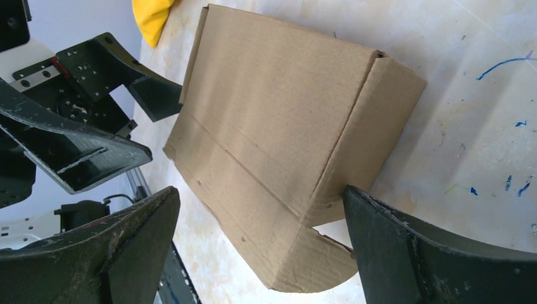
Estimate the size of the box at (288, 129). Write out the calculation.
Physical size ≈ 14.1 cm
Edge pixels: (247, 263), (318, 33)
Apparent size = √((318 - 247)² + (263 - 33)²) = 241 px
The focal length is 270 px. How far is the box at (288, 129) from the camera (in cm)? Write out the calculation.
Depth = focal length · physical size / apparent size = 270 · 14.1 / 241 = 15.8 cm
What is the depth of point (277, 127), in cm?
16.0
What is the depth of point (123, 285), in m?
0.090
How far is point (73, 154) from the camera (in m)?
0.218
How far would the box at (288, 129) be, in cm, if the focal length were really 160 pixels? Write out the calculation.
Depth = focal length · physical size / apparent size = 160 · 14.1 / 241 = 9.4 cm
